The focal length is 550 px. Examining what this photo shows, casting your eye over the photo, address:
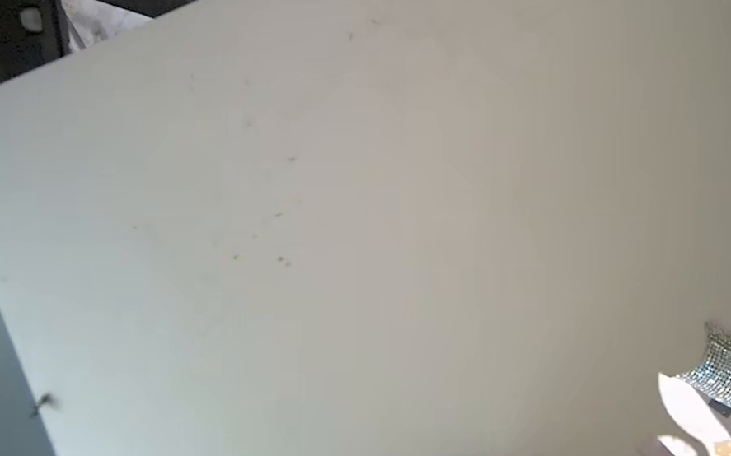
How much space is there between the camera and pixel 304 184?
12.9 cm

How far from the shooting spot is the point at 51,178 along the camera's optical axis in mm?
135

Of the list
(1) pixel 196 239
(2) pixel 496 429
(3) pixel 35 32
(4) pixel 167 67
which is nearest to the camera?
(2) pixel 496 429

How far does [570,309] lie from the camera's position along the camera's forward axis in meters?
0.109

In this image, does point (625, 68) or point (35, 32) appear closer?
point (625, 68)

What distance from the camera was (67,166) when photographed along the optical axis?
0.136m

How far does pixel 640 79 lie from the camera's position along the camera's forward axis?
130 mm

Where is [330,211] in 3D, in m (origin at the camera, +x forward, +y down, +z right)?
(0.125, -0.004, -0.006)

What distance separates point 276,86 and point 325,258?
1.79 inches

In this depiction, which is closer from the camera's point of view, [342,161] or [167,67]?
[342,161]

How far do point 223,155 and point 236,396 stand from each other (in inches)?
1.99

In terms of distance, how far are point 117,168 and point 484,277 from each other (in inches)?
3.23

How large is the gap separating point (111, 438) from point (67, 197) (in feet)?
0.158

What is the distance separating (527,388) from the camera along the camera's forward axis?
104 mm

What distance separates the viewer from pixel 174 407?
11.2 cm

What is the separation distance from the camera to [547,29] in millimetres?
139

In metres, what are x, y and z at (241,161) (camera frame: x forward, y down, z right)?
(0.134, -0.014, -0.026)

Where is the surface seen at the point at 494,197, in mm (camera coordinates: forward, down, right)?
(121, -6, 29)

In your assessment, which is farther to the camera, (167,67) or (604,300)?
(167,67)

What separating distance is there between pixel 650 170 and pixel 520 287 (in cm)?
4.3

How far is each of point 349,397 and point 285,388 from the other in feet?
0.038

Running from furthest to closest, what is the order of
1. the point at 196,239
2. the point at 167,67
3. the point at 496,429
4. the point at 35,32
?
1. the point at 35,32
2. the point at 167,67
3. the point at 196,239
4. the point at 496,429

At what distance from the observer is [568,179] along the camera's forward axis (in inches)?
4.79
